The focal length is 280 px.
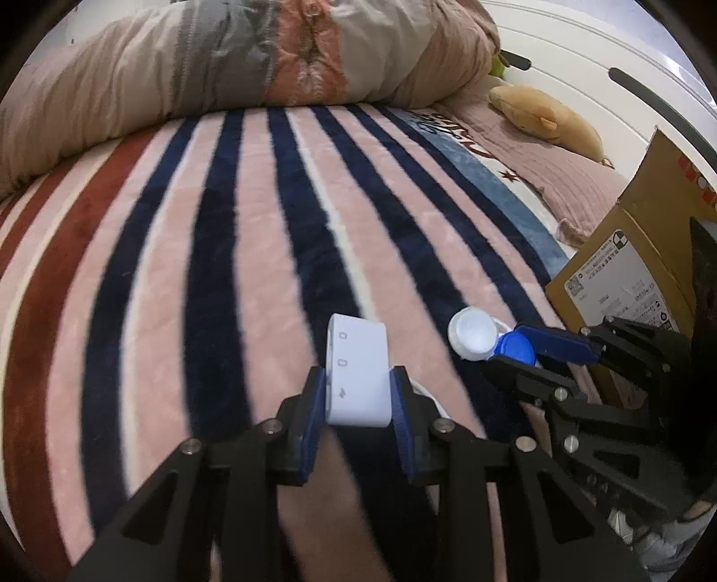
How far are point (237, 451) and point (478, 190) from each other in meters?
0.332

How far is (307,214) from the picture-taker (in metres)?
0.192

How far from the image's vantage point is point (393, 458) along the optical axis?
0.353ft

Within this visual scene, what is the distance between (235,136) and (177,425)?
1.047 ft

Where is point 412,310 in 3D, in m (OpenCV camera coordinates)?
(0.032, 0.005, 0.159)

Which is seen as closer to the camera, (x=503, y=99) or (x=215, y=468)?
(x=215, y=468)

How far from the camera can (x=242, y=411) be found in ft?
0.349

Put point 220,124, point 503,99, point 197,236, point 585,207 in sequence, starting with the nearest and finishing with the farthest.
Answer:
point 197,236, point 585,207, point 220,124, point 503,99

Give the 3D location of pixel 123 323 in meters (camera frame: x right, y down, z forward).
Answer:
(-0.131, 0.012, 0.112)

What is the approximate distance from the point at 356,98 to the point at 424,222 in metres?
0.356

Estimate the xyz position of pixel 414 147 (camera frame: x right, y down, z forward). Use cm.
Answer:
(7.7, -21.0, 32.4)

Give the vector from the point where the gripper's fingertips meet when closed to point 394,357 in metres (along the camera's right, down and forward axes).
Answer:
(0.019, -0.007, 0.008)

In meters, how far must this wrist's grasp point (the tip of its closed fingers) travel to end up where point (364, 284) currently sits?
0.056

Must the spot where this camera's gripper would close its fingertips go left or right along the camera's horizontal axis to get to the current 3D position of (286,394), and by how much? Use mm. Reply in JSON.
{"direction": "left", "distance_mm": 32}

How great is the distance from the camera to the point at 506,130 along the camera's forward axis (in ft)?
1.219

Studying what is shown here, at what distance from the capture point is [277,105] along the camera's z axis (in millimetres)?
356

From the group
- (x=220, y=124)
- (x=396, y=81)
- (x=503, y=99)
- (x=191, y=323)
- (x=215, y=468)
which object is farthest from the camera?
(x=396, y=81)

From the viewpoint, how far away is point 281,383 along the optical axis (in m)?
0.118

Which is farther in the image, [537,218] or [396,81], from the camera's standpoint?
[396,81]

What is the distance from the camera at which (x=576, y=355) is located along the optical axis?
0.121 metres

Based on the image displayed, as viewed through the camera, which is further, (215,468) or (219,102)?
(219,102)

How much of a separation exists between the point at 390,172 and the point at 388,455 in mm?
254

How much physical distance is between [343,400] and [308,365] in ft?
0.093

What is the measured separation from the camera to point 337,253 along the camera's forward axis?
173 millimetres

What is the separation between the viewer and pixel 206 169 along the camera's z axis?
0.702 feet

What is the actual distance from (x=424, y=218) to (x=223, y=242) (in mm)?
157

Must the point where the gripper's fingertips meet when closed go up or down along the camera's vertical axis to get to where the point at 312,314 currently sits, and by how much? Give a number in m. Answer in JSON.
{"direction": "up", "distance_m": 0.029}
